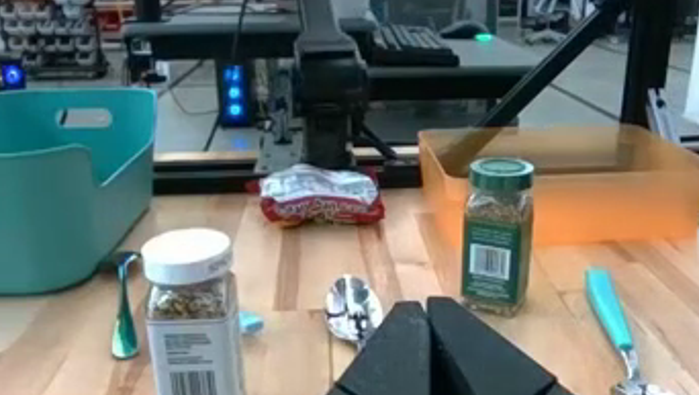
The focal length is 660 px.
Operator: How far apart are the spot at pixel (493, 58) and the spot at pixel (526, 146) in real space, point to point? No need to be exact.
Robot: 0.61 meters
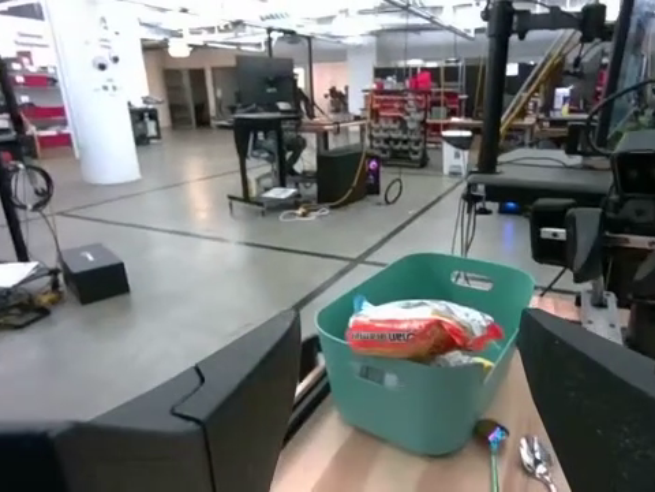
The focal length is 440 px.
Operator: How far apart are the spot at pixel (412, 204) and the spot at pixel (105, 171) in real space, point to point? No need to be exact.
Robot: 3.81 meters
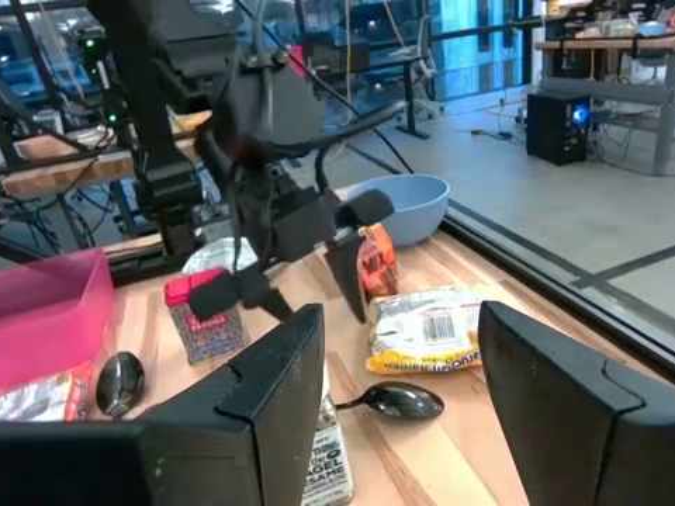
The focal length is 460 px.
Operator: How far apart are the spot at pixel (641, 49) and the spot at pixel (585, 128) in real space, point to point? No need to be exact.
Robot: 0.78 meters
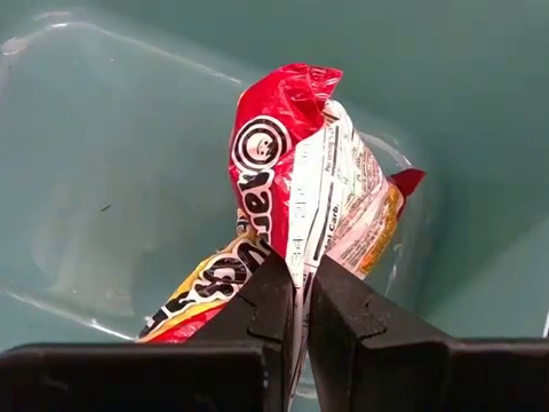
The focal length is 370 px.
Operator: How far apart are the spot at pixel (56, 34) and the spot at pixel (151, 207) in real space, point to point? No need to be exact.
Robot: 0.11 meters
